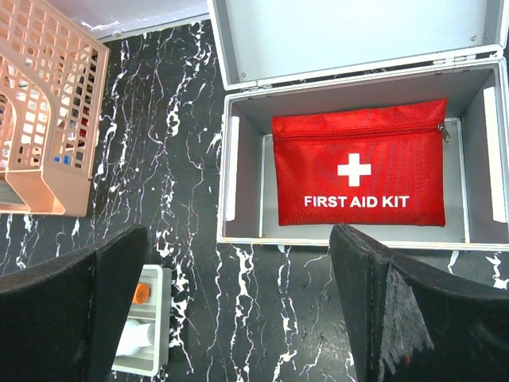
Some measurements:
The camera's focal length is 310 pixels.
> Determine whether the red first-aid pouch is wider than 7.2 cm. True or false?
true
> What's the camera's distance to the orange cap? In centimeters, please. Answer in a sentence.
The estimated depth of the orange cap from the camera is 44.6 cm.
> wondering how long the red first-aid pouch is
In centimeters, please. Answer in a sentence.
The object referred to as the red first-aid pouch is roughly 18.1 cm long.
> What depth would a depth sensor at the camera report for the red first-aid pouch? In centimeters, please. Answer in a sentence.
The scene depth at the red first-aid pouch is 34.4 cm.
